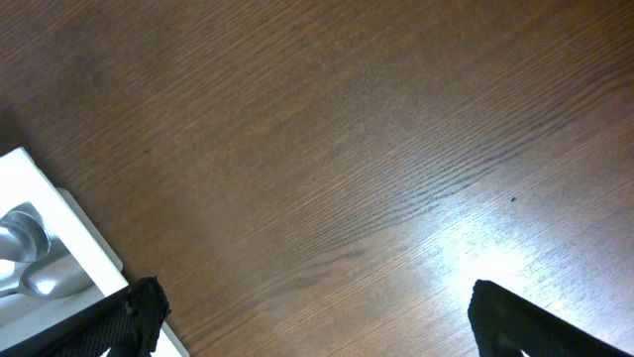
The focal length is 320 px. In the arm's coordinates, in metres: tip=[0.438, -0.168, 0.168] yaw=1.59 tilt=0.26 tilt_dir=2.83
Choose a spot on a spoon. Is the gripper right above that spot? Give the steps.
Spoon: at (53, 278)
Spot straight below the gripper: (296, 182)
Error right in the image ≈ -0.190 m
Error up in the image ≈ -0.070 m
Image right, in the arm's axes = (cos(yaw), sin(yaw)) = (cos(1.59), sin(1.59)) = (-0.019, 1.000)
Image up, in the arm's axes = (-sin(yaw), cos(yaw)) = (-1.000, -0.019)
Move = error right × image right + error up × image up = -0.190 × (-0.019, 1.000) + (-0.070) × (-1.000, -0.019) = (0.074, -0.189) m
New position = tip + move = (0.438, -0.168) + (0.074, -0.189) = (0.512, -0.357) m
Length of the move = √(0.074² + (-0.189)²) = 0.203 m
Lined up (within 0.02 m)? 0.203 ≥ 0.02, so no
